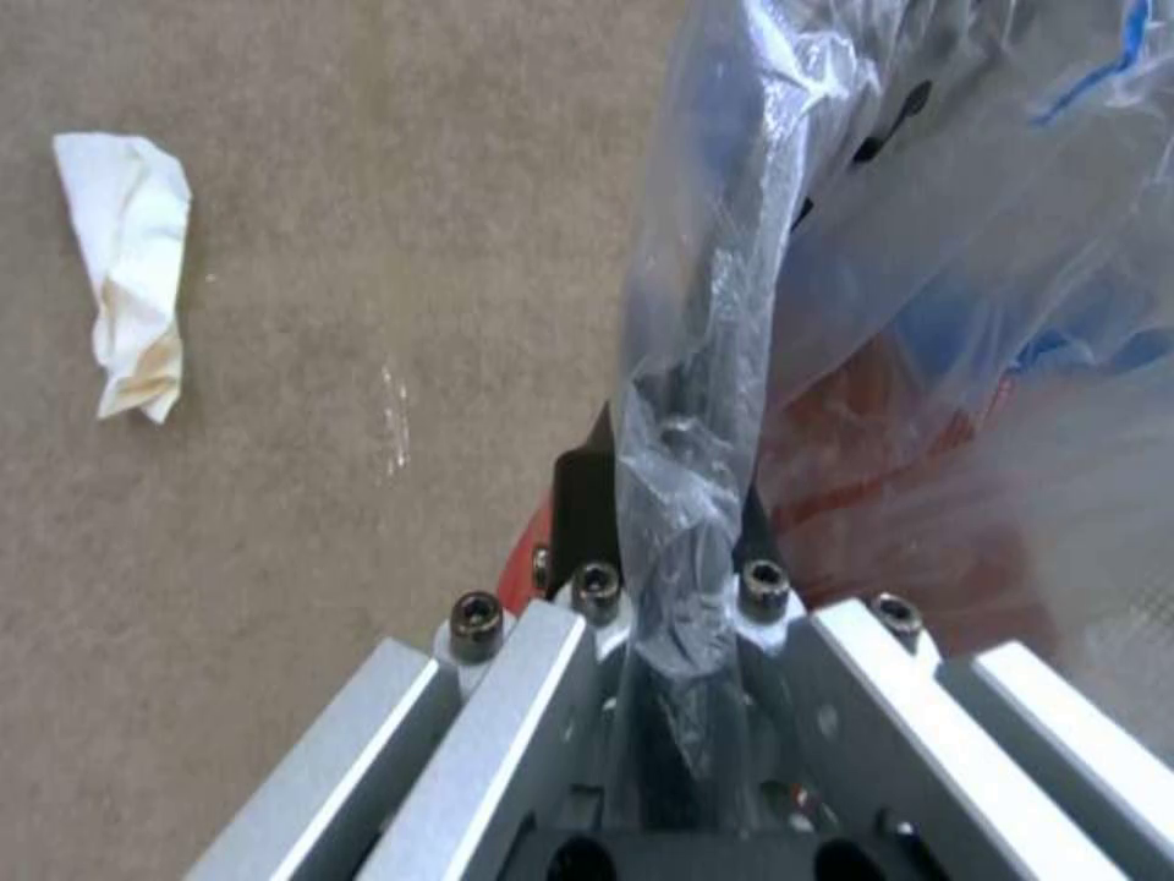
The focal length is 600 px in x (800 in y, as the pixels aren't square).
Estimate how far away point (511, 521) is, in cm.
49.7
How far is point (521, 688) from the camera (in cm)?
7.5
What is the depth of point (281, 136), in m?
0.59
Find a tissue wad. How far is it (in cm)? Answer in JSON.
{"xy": [127, 277], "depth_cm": 45.0}
